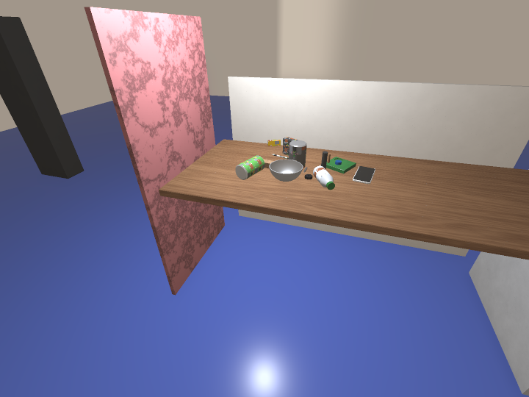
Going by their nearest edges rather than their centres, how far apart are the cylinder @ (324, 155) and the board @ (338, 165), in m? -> 0.031 metres
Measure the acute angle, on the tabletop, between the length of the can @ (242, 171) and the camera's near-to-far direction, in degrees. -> 38°
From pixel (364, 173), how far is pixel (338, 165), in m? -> 0.115 metres
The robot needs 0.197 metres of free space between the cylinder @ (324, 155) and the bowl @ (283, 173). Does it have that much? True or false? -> False
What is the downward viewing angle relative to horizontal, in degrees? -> 32°
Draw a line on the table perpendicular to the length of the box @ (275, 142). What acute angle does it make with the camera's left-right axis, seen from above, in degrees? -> 86°
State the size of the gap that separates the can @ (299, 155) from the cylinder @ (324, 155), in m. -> 0.071 metres
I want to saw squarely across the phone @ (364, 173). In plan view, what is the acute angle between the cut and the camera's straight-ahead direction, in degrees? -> 62°
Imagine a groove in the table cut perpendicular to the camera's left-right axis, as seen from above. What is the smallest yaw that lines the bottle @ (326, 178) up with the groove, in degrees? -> 11°
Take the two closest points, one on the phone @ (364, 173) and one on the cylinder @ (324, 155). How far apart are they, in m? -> 0.118 metres
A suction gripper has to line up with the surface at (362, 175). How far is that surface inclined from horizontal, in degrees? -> 0°
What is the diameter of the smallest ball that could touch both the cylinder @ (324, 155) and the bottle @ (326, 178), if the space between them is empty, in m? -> 0.034 metres
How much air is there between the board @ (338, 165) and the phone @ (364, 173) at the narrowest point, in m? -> 0.018 metres
